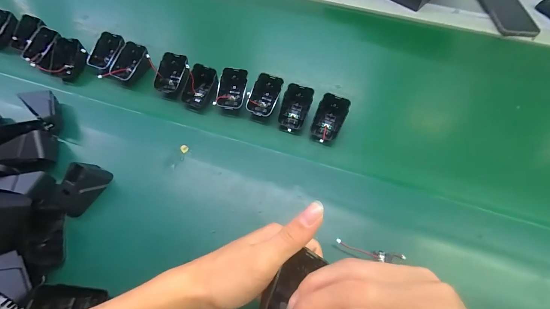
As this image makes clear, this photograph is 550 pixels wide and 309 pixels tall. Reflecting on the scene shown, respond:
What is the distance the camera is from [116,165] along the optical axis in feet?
1.260

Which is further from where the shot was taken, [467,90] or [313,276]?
[467,90]

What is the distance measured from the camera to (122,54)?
455 millimetres

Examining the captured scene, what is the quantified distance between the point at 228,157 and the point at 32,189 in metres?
0.249

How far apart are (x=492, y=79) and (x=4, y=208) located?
148.2 cm

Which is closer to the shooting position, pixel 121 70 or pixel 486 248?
pixel 486 248

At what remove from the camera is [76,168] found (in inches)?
13.37

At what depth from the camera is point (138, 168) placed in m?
0.381

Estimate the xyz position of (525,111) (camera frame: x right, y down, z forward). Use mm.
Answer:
(990, -172, 1036)

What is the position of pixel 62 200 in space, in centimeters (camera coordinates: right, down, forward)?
(-27.4, 6.0, 33.8)

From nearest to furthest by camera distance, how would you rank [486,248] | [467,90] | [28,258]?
[28,258] < [486,248] < [467,90]

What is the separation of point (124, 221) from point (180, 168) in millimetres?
98

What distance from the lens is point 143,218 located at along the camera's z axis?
13.85 inches

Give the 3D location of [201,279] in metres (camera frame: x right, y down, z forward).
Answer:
(-0.053, 0.091, 0.189)

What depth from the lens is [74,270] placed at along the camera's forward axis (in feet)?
1.033

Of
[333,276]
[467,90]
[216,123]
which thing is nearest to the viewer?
[333,276]

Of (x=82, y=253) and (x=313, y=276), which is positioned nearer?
(x=313, y=276)

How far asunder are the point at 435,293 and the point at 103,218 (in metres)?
0.379

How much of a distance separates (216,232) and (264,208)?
69mm

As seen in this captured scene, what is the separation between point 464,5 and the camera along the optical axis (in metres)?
0.596

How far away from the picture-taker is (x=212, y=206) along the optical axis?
35.6cm

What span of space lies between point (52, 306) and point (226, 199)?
0.212 metres

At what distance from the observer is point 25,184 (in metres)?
0.331
